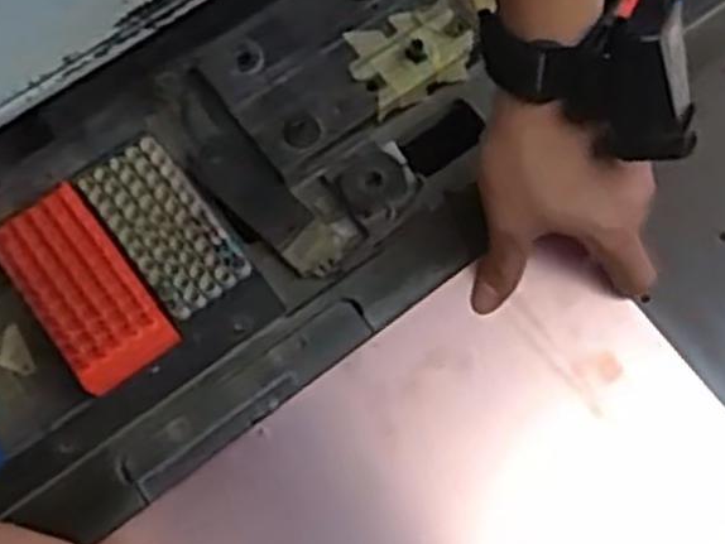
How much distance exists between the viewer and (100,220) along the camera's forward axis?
0.562 m

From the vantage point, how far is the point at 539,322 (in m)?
0.524

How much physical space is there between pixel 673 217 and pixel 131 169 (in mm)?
312

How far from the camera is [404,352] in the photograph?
1.705 ft

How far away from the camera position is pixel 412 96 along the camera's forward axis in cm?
60.7

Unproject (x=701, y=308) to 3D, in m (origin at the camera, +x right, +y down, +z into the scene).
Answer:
(0.193, 0.021, 0.532)

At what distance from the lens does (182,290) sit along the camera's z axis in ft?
1.798

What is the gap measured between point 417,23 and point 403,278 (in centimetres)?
16.5

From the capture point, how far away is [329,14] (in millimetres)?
612

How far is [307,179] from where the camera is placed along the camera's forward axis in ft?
1.917

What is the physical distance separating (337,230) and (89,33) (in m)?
0.172

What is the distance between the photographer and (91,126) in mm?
597

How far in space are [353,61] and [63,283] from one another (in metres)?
0.211

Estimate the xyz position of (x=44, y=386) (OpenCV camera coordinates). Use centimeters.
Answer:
(-17.9, 6.6, 58.1)

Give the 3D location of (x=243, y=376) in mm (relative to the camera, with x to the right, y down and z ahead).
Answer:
(-63, 58, 540)

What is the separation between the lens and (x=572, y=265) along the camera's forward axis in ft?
1.772
